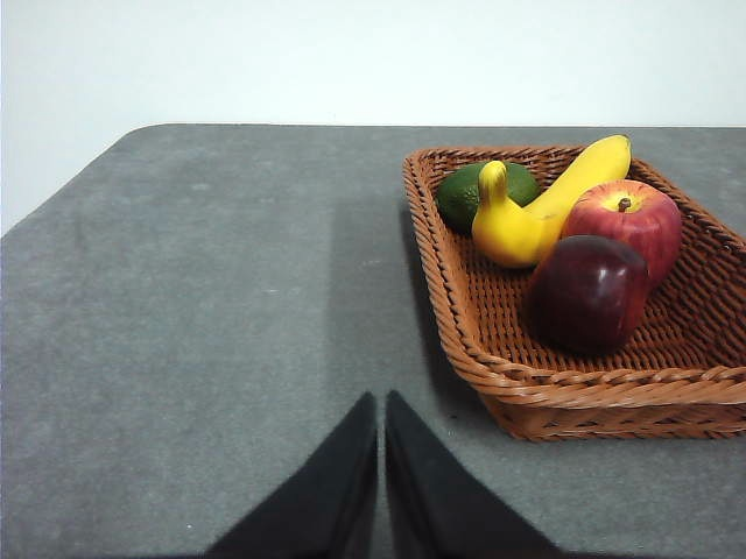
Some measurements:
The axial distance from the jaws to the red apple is 0.20 m.
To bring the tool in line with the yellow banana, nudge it right.
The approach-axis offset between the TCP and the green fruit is 0.29 m.
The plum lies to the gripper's right.
